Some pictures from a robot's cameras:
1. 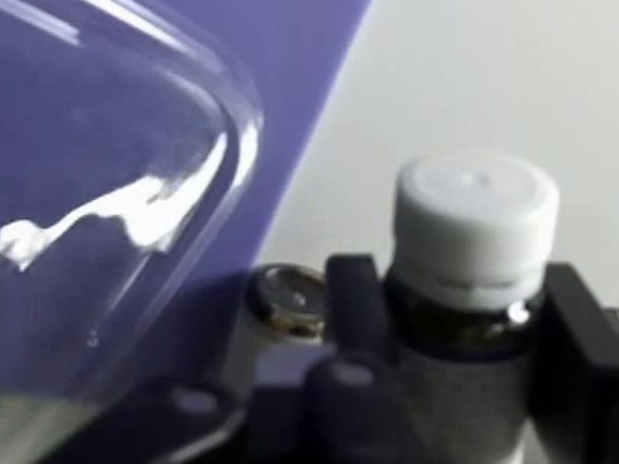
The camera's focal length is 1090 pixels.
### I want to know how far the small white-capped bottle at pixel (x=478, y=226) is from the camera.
The small white-capped bottle at pixel (x=478, y=226) sits about 0.158 metres away.

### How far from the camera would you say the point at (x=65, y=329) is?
About 0.254 metres from the camera.

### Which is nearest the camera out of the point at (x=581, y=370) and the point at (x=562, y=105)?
The point at (x=581, y=370) is closer.

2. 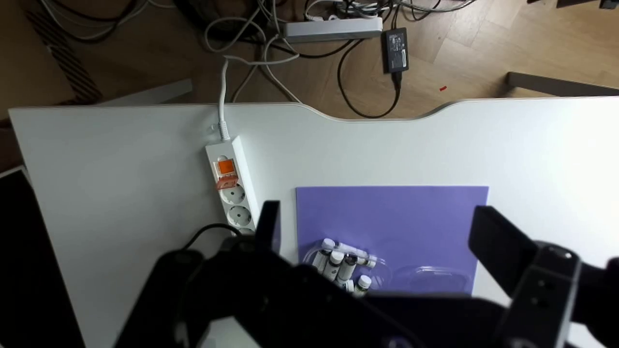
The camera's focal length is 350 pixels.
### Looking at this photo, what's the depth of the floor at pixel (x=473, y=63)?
About 1.213 metres from the camera.

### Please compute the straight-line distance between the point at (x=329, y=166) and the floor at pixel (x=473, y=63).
Approximately 0.894 metres.

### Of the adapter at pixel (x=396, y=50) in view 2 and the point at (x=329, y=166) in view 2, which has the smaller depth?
Pretty sure it's the point at (x=329, y=166) in view 2.

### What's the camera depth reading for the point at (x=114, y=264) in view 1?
I'd say 0.247 metres.

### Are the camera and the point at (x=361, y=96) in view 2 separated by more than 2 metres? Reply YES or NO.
NO.

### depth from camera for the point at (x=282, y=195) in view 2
Roughly 0.615 metres from the viewpoint.

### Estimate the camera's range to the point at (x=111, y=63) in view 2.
Somewhere near 1.309 metres.

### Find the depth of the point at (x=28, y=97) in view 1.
0.221 metres from the camera.

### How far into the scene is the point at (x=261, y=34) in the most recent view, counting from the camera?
About 1.221 metres from the camera.

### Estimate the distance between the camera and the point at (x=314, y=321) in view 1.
Around 0.238 metres.

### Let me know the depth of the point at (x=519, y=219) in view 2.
It's about 0.620 metres away.

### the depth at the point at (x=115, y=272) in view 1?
About 0.248 metres.

